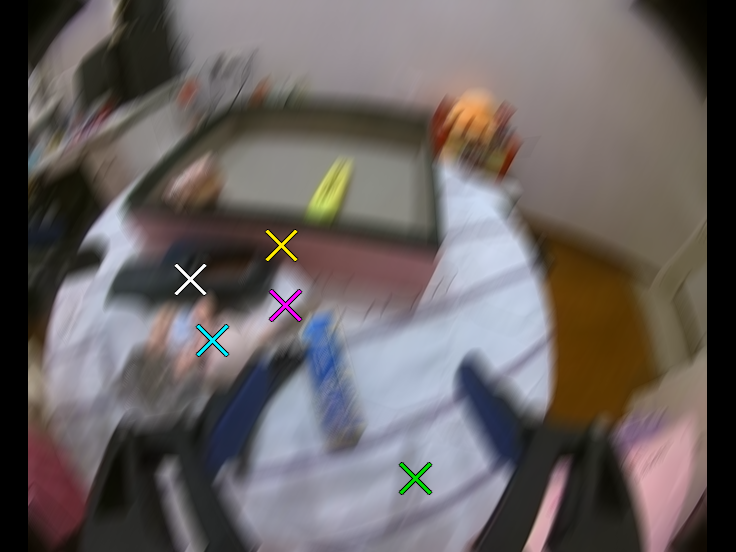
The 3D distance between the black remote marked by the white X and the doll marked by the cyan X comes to 5 cm.
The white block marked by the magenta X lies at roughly 17 cm from the camera.
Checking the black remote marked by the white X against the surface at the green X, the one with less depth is the surface at the green X.
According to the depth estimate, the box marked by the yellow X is 18 cm from the camera.
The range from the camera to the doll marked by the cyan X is 13 cm.
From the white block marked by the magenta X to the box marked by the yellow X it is 4 cm.
